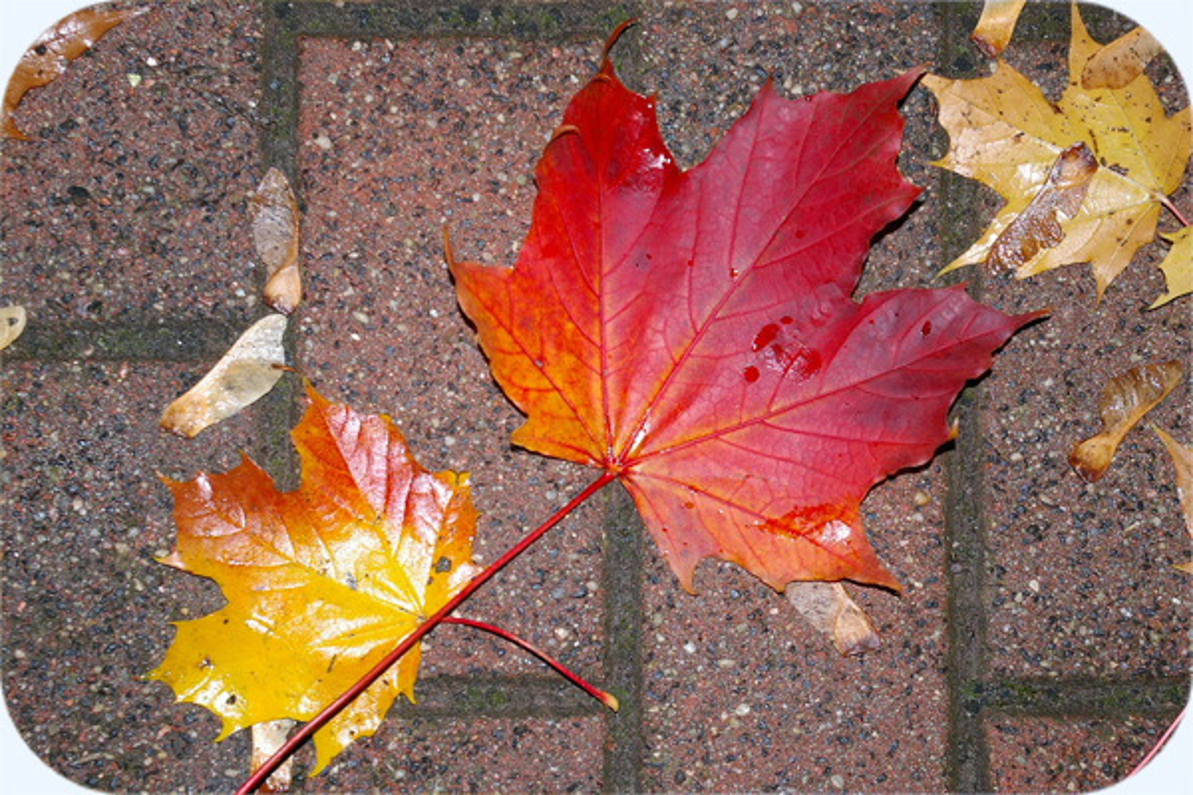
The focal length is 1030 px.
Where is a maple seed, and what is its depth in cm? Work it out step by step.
Pixel: (1046, 209)
Edges: (1001, 267), (1090, 152)
Apparent size = √((1090 − 1001)² + (267 − 152)²) = 145 px
Real size ≈ 4.6 cm
Distance from the camera = focal length × real size ÷ apparent size = 1030 × 4.6 ÷ 145 = 32.7 cm
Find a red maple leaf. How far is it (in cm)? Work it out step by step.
Pixel: (728, 326)
Edges: (557, 132), (895, 585)
Apparent size = √((895 − 557)² + (585 − 132)²) = 565 px
Real size ≈ 15.7 cm
Distance from the camera = focal length × real size ÷ apparent size = 1030 × 15.7 ÷ 565 = 28.6 cm
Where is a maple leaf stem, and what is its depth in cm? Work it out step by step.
Pixel: (541, 656)
Edges: (450, 617), (617, 704)
Apparent size = √((617 − 450)² + (704 − 617)²) = 188 px
Real size ≈ 5.6 cm
Distance from the camera = focal length × real size ÷ apparent size = 1030 × 5.6 ÷ 188 = 30.7 cm
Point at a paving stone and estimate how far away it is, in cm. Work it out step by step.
Pixel: (410, 313)
Edges: (392, 44), (523, 670)
Apparent size = √((523 − 392)² + (670 − 44)²) = 640 px
Real size ≈ 20.5 cm
Distance from the camera = focal length × real size ÷ apparent size = 1030 × 20.5 ÷ 640 = 33.0 cm
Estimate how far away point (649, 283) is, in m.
0.288
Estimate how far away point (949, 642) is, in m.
0.332
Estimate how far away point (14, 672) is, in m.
0.322
